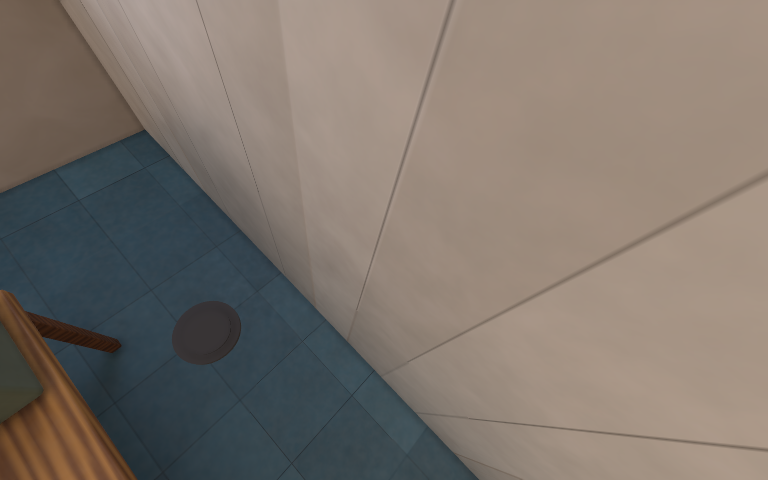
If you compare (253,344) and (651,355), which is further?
(253,344)

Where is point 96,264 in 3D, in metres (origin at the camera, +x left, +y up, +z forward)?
(1.837, -0.157, 2.002)

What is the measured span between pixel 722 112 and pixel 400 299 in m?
0.766

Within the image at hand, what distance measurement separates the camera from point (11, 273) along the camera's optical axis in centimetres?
190.1

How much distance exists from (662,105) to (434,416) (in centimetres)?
166.9

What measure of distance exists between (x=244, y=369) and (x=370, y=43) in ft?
6.403

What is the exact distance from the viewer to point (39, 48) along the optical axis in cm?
179.2

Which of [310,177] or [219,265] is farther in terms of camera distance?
[219,265]

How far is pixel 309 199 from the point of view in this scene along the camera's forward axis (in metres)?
0.936

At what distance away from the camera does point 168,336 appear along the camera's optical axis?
188.0cm

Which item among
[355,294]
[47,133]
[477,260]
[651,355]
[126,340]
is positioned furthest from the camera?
[47,133]

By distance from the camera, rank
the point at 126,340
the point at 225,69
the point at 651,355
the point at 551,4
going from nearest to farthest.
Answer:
the point at 551,4, the point at 651,355, the point at 225,69, the point at 126,340

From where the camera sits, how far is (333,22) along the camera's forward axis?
443 mm

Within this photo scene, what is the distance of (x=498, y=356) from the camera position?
0.715 metres

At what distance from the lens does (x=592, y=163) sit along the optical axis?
1.045ft

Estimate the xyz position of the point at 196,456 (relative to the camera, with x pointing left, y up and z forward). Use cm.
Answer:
(98.4, -113.6, 164.4)

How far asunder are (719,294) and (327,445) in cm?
192.8

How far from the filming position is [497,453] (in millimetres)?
1206

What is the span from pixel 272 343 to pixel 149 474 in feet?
2.681

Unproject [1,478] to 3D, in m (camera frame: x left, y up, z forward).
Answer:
(1.159, -0.722, 0.949)

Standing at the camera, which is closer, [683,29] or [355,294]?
[683,29]

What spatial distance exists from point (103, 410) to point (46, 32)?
6.967 ft

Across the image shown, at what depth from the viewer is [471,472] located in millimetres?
1806
